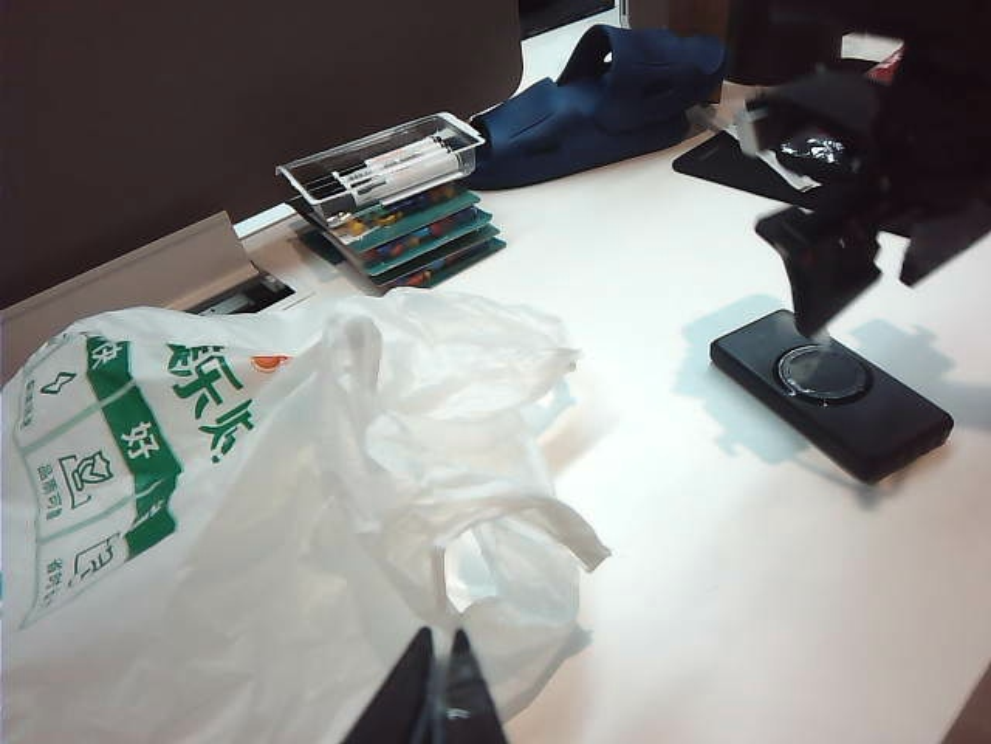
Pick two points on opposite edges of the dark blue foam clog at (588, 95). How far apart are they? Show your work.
Physical size ≈ 12.8 cm
Edge pixels: (576, 48), (607, 162)
Size in pixels = √((607 − 576)² + (162 − 48)²) = 118 px
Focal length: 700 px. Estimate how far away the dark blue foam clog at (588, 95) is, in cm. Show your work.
Depth = focal length × physical size ÷ size in pixels = 700 × 12.8 ÷ 118 = 75.9 cm
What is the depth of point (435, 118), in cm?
68.4
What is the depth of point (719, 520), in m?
0.399
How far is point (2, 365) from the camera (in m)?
0.585
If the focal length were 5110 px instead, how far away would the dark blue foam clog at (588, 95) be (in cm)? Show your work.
Depth = focal length × physical size ÷ size in pixels = 5110 × 12.8 ÷ 118 = 554.3 cm
